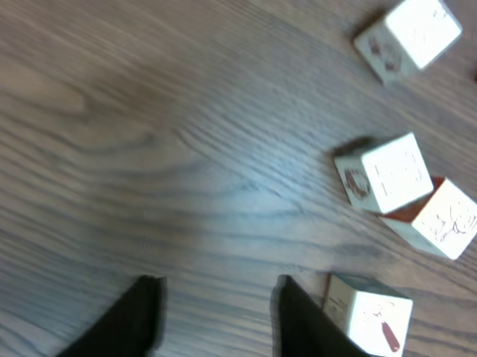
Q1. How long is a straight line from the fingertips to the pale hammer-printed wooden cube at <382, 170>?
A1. About 111mm.

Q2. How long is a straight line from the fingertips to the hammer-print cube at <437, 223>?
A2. About 133mm.

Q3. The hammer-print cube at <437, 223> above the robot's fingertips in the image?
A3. Yes.

